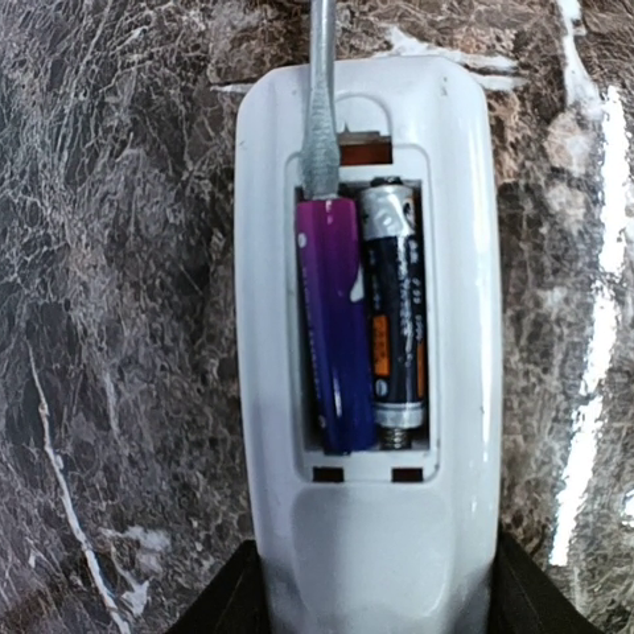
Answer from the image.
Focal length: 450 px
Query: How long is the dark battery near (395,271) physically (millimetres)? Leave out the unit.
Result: 46
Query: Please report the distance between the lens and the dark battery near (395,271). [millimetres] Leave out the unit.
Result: 75
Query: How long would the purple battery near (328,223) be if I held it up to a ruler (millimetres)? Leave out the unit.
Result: 42
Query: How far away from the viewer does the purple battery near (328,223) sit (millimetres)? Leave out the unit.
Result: 73
